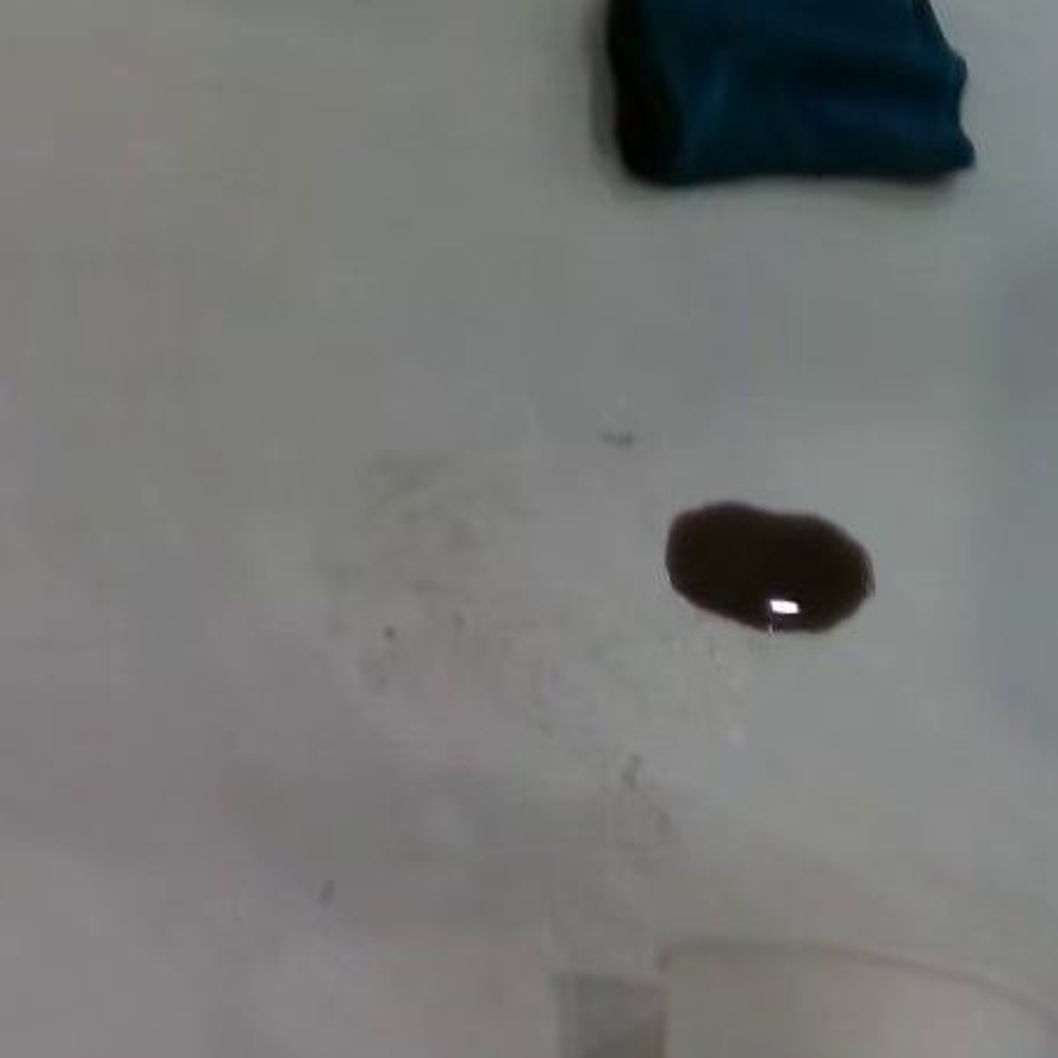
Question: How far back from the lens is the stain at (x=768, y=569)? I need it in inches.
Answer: It's about 14.5 inches away.

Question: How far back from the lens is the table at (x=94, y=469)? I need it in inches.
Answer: It's about 14.6 inches away.

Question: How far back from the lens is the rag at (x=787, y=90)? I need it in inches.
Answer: It's about 17.2 inches away.

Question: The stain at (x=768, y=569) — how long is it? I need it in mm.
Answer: 54 millimeters or so.

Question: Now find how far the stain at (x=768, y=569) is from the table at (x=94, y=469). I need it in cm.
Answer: Just about 17.6 centimeters.

